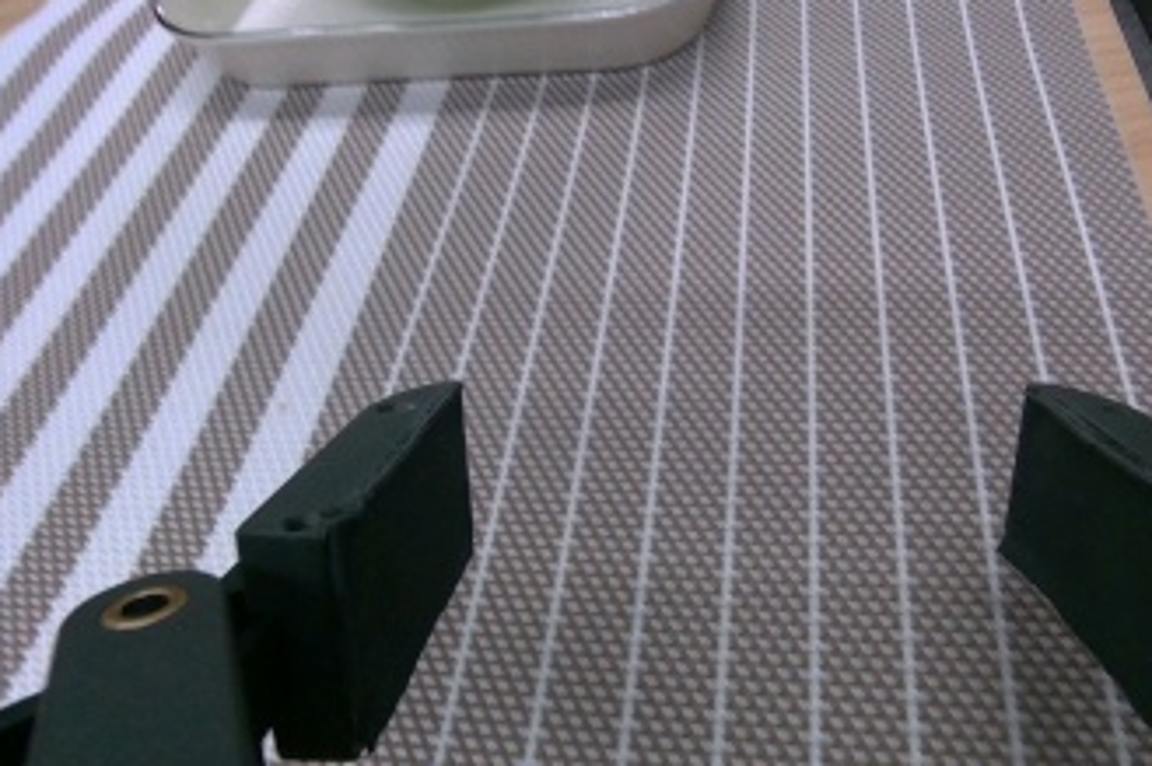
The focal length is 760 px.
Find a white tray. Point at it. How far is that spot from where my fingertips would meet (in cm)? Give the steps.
Where the fingertips would meet: at (737, 425), depth ≈ 11.2 cm
White tray: at (414, 40), depth ≈ 18.2 cm
Ahead = object depth − fingertip depth = 18.2 − 11.2 = 7.0 cm
Right of the fingertips ≈ -7.2 cm
Down from the fingertips ≈ -8.8 cm
Straight-line distance = √(ahead² + right² + down²) = √(7.0² + (-7.2)² + (-8.8)²) = 13.4 cm
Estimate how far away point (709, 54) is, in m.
0.19
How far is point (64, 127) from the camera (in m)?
0.20
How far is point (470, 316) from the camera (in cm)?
14.9
